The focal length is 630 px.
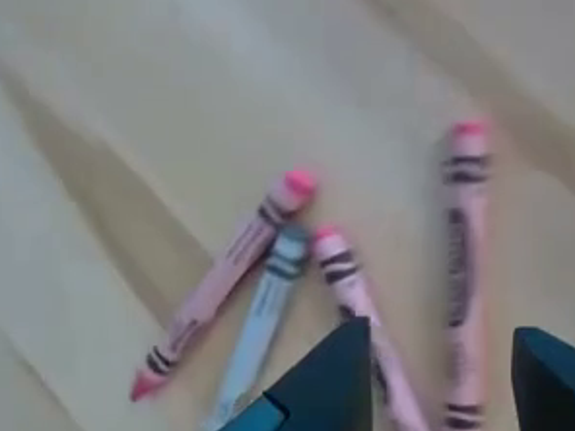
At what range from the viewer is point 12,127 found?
227mm

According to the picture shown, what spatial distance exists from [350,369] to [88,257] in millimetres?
151

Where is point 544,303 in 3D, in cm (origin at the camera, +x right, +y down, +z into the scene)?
(6.2, 2.1, 14.4)

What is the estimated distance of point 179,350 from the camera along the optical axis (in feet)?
0.65

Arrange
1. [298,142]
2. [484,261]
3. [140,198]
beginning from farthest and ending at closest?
[140,198]
[298,142]
[484,261]

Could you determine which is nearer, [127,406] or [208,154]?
[208,154]

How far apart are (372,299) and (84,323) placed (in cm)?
10.3

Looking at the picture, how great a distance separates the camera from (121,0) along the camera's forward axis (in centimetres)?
20.1

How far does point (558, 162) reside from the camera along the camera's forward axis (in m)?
0.14

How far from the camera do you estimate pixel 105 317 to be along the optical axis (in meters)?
0.21

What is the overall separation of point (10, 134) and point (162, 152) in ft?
0.20

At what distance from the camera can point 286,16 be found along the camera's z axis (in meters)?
0.17

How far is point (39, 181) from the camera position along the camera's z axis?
22.4cm

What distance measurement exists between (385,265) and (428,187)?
0.078 feet

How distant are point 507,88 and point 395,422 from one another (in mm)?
91

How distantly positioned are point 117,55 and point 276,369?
0.347 ft

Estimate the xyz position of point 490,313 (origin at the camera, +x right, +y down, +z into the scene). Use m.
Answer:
(0.051, 0.025, 0.151)

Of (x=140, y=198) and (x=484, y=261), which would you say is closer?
(x=484, y=261)

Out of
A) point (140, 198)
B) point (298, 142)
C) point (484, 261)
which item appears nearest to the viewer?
point (484, 261)

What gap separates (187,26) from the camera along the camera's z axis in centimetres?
19.0

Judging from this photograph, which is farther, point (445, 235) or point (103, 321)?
point (103, 321)

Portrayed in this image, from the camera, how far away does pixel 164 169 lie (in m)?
0.20

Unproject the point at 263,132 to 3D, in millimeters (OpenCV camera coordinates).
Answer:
(-6, -23, 180)
